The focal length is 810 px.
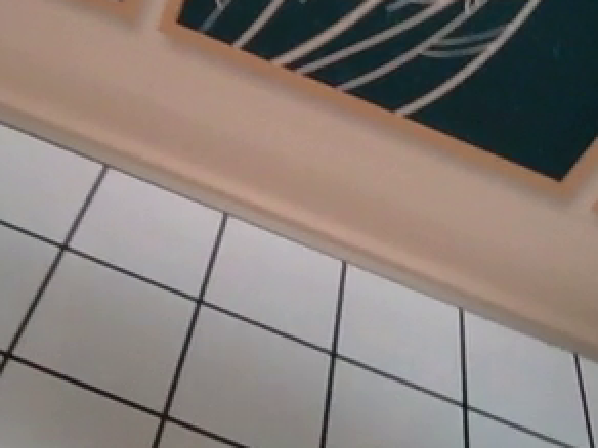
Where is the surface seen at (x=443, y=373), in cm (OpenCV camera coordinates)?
(10.2, 10.7, 59.9)

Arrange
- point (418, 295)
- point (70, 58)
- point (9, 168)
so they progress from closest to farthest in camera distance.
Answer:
point (9, 168)
point (70, 58)
point (418, 295)

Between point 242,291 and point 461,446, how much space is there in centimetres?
17.9

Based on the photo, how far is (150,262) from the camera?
0.559 metres

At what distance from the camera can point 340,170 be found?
643 mm

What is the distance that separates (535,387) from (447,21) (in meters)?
0.277

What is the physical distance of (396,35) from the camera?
57.2 centimetres

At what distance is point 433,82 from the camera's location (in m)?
0.590

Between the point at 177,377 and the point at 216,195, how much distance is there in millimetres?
187

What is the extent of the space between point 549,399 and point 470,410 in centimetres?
7.7

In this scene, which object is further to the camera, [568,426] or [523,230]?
[523,230]

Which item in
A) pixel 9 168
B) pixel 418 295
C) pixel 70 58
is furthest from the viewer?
pixel 418 295

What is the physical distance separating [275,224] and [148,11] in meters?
0.190

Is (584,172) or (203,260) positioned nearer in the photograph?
(203,260)

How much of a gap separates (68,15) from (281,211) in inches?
8.87

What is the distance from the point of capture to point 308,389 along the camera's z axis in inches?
21.08

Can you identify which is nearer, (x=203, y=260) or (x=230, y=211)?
(x=203, y=260)

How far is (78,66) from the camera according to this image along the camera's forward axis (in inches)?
24.03

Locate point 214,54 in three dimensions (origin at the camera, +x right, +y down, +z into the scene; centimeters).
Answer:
(-6.3, -12.5, 59.3)

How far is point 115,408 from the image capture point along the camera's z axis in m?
0.464

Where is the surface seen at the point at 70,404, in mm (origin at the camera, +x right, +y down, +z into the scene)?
(-132, 104, 454)

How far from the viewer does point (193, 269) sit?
573 millimetres

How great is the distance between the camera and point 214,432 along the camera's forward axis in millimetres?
481
